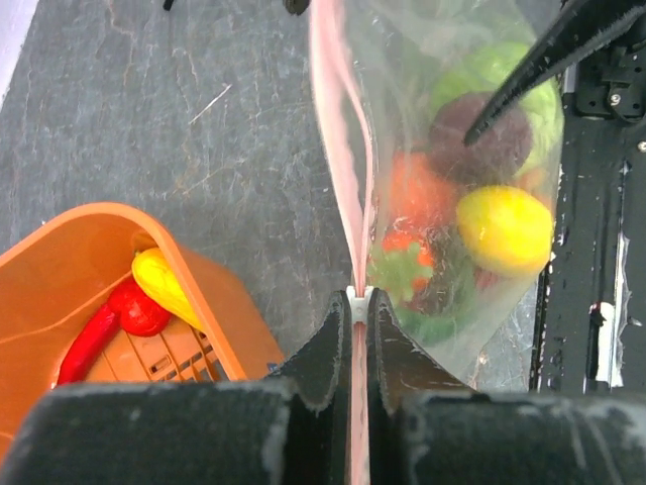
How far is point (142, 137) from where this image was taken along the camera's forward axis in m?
0.556

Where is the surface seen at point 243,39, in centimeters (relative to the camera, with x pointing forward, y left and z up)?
(54.8, 9.6, 24.9)

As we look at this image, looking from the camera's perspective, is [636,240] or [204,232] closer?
[636,240]

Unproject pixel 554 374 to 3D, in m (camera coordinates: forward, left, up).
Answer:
(0.372, -0.208, -0.119)

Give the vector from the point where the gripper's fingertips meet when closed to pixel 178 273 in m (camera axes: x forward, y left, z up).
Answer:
(0.158, 0.111, -0.002)

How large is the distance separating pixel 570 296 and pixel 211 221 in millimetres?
380

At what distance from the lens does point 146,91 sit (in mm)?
571

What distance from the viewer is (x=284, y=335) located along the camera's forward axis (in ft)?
1.477

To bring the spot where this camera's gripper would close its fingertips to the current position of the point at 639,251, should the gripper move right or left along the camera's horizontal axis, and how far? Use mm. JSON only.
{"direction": "right", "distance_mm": 276}

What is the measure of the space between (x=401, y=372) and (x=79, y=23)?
0.726 meters

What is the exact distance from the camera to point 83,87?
60.1 centimetres

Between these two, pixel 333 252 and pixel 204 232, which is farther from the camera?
pixel 204 232

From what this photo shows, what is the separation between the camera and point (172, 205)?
523 millimetres

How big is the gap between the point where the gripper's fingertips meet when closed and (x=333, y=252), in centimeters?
30.7

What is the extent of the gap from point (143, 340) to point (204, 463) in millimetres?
477

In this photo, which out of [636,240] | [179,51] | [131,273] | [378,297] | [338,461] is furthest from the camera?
[179,51]

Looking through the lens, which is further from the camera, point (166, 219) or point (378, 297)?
point (166, 219)

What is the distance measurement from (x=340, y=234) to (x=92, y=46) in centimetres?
44.1

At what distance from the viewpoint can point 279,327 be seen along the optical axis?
454mm

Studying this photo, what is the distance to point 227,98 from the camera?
0.535 metres

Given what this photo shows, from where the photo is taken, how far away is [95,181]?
1.841ft

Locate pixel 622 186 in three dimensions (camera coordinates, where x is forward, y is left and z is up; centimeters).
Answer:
(38.7, -28.5, 5.4)

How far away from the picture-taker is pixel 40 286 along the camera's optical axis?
0.394 metres

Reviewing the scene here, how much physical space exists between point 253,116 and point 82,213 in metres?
0.241

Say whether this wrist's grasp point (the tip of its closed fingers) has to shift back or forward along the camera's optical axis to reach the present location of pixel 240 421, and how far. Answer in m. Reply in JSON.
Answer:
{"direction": "back", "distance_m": 0.115}

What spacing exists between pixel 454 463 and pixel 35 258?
404mm

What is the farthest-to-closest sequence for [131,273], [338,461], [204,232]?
[204,232] → [131,273] → [338,461]
